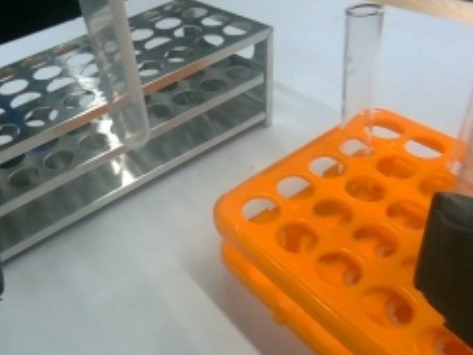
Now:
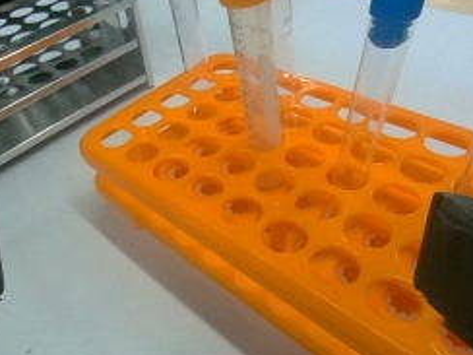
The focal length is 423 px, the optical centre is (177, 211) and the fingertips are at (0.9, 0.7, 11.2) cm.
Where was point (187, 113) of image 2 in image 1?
[336, 181]
